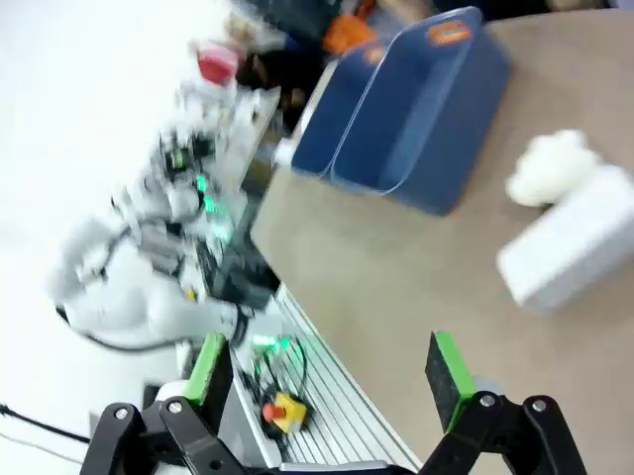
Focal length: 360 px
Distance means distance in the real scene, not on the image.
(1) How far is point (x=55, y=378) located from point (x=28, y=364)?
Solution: Roughly 1 foot.
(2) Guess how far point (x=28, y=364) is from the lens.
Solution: Its depth is about 8 feet.
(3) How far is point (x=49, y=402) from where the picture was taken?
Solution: It's roughly 8 feet from the lens.
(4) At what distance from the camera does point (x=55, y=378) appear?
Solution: It's 8 feet away.
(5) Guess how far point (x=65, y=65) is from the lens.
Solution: It's 11 feet away.
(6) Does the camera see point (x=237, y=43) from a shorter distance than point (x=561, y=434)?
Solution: no
